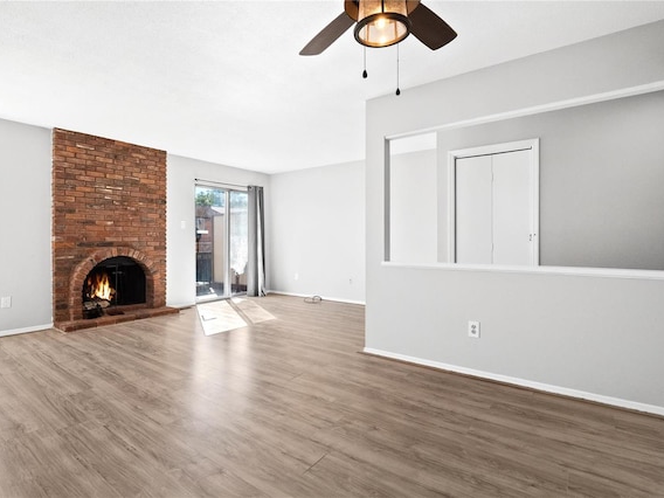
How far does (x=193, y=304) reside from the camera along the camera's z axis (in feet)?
20.4

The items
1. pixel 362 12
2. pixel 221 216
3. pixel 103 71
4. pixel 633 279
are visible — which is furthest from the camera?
pixel 221 216

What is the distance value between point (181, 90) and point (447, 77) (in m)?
2.48

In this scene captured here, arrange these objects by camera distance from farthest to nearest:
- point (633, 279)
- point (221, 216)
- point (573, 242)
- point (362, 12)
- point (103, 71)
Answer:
point (221, 216), point (573, 242), point (103, 71), point (633, 279), point (362, 12)

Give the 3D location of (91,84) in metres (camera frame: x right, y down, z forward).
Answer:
(-2.23, -1.52, 3.23)

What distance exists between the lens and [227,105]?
150 inches

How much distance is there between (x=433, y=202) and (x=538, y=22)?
3.52m

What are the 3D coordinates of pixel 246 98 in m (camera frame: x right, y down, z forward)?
(-0.89, -1.54, 3.62)

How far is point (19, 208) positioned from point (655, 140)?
691 cm

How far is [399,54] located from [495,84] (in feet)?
2.80

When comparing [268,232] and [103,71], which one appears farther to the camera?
[268,232]

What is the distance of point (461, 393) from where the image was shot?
2.66m

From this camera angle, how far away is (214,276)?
6923 mm

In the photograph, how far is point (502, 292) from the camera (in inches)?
115

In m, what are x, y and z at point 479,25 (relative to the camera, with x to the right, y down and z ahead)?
(1.00, -1.51, 2.44)

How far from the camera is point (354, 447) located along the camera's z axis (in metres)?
1.95

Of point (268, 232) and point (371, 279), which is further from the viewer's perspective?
point (268, 232)

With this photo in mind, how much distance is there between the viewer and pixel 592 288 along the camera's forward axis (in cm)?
258

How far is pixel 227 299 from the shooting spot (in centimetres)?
687

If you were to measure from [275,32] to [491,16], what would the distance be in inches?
56.6

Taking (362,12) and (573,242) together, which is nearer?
(362,12)

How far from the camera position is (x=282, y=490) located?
160cm

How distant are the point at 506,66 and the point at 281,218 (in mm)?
5478
